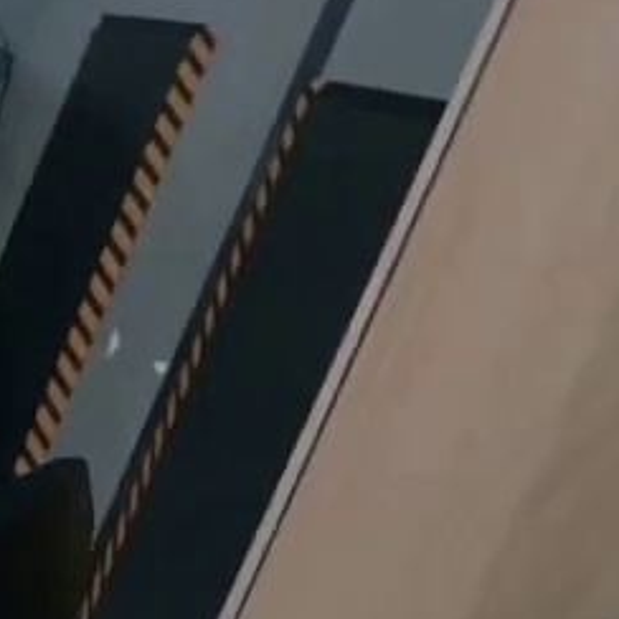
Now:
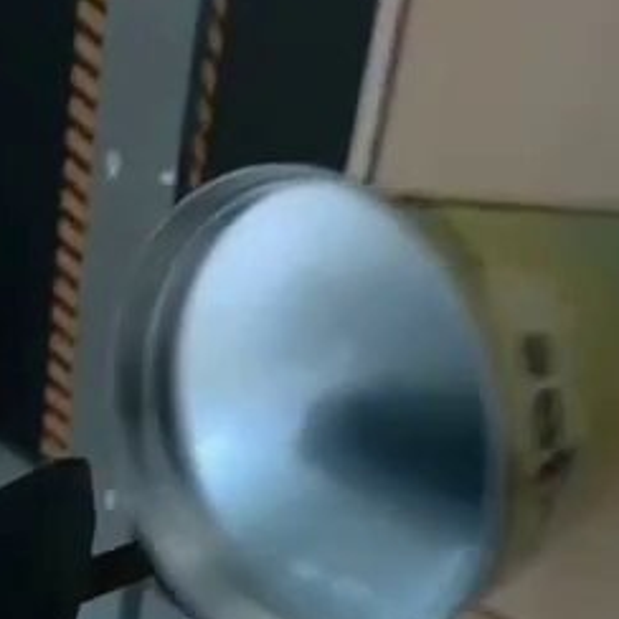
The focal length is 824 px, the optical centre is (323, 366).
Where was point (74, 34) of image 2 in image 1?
[115, 221]
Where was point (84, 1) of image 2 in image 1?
[131, 197]
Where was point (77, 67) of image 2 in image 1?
[108, 249]
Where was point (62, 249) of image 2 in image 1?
[44, 406]
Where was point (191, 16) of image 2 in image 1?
[220, 234]
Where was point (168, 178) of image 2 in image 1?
[160, 368]
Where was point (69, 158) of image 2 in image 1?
[76, 326]
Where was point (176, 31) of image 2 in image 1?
[204, 245]
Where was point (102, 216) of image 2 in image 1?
[90, 387]
